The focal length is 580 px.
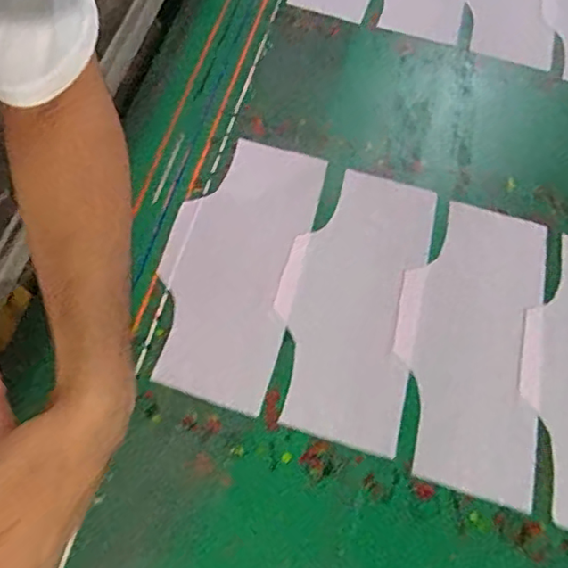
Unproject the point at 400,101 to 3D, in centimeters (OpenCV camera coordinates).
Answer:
(13.5, -21.7, 68.7)

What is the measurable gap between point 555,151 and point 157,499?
569mm

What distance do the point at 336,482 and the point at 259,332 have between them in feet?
0.49

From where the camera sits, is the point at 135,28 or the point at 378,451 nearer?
the point at 378,451

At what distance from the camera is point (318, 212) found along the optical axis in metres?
0.62

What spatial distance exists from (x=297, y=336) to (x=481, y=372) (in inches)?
6.95

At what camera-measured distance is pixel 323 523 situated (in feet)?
1.64

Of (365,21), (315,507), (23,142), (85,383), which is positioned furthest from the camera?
(365,21)

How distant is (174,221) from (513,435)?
380mm

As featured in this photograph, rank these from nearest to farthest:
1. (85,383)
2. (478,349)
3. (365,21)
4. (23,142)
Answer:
(85,383) < (23,142) < (478,349) < (365,21)

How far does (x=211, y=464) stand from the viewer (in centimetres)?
50.7

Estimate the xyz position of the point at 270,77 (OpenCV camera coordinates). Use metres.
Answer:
(-0.018, -0.255, 0.696)

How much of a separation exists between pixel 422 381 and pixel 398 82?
36.5cm

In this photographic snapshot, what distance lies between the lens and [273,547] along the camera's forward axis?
489 millimetres

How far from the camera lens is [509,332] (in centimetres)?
59.8

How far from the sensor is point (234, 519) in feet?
1.62

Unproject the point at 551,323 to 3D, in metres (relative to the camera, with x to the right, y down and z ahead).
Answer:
(0.260, 0.036, 0.605)

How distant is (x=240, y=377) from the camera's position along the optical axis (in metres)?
0.54

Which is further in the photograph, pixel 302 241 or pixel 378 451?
pixel 302 241

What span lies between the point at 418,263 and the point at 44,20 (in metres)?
0.42

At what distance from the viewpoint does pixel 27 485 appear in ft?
1.03

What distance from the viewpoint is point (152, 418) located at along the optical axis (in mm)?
510
